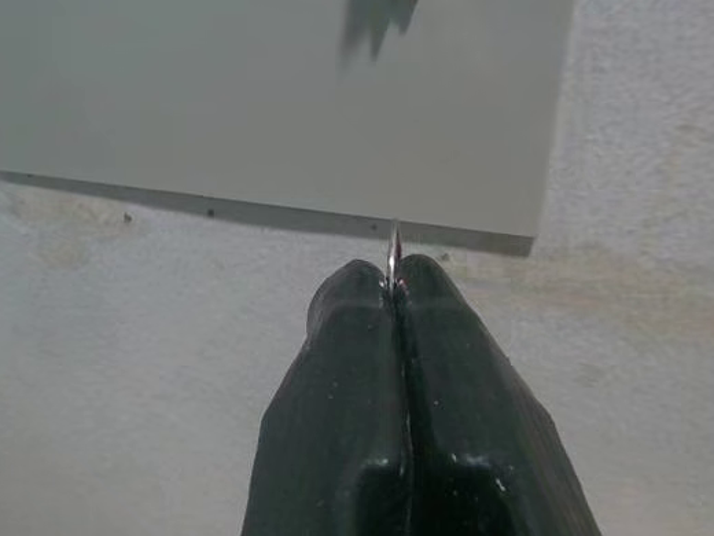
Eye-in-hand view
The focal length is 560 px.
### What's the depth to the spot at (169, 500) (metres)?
The spot at (169, 500) sits about 0.330 metres away.

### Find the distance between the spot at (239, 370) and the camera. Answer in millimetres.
Approximately 275 millimetres.

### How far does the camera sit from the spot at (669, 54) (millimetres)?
Estimated at 172 millimetres.

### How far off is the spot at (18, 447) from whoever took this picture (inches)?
About 14.3 inches.

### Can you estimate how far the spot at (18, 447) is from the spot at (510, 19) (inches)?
Just about 15.2 inches.

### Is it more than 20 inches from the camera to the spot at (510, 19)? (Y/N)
N

